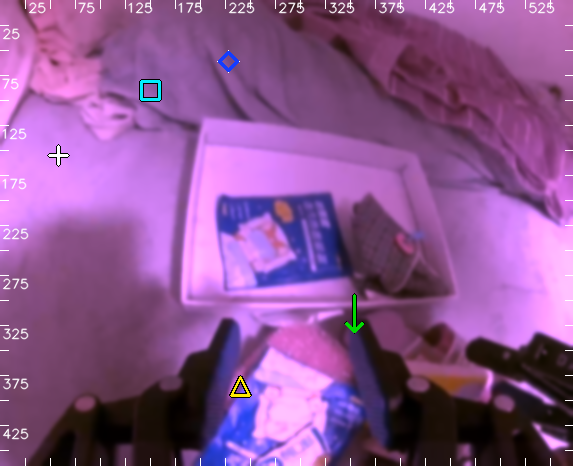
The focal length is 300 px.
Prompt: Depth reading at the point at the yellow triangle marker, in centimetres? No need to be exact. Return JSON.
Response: {"value_cm": 21}

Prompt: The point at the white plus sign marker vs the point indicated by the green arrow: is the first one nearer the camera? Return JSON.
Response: {"value": false}

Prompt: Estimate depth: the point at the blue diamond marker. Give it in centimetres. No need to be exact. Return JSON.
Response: {"value_cm": 30}

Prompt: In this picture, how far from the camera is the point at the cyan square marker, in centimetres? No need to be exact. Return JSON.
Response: {"value_cm": 31}

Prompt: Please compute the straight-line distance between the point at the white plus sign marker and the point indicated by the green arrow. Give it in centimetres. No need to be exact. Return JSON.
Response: {"value_cm": 40}

